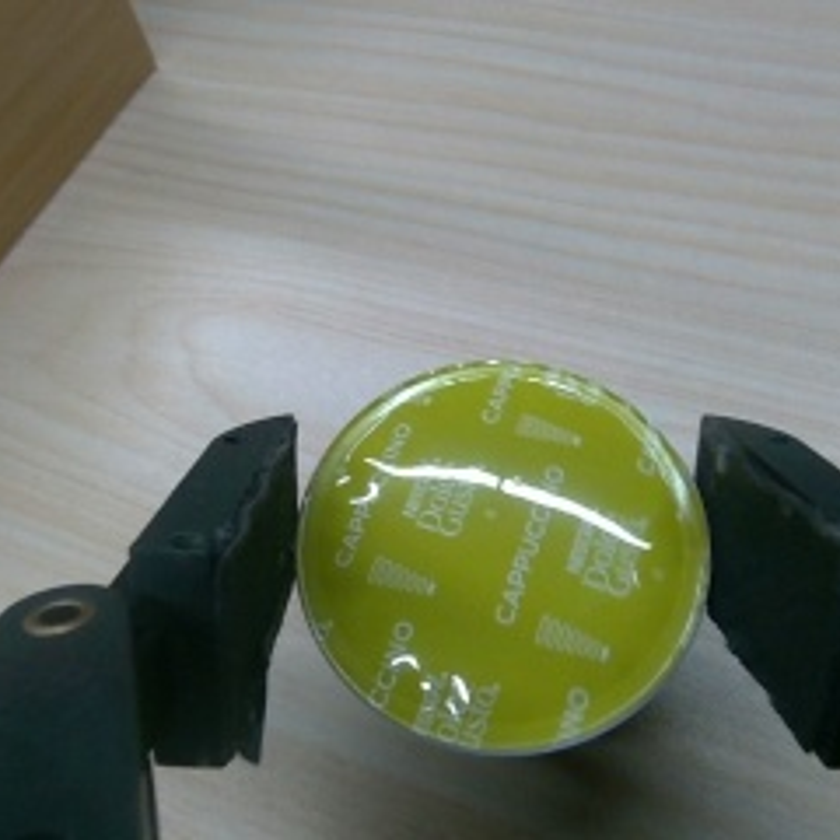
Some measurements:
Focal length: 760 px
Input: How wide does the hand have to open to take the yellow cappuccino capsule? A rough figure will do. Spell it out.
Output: Two inches.
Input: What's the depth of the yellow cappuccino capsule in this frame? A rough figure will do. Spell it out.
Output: Three inches.
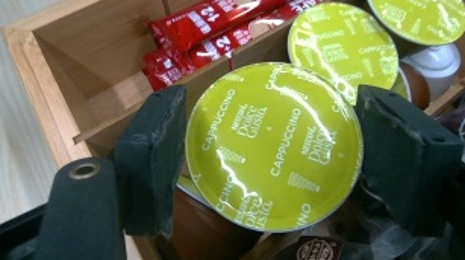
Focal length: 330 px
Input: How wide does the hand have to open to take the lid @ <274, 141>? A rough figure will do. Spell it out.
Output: Two inches.
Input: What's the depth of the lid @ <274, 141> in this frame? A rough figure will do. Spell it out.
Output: Three inches.
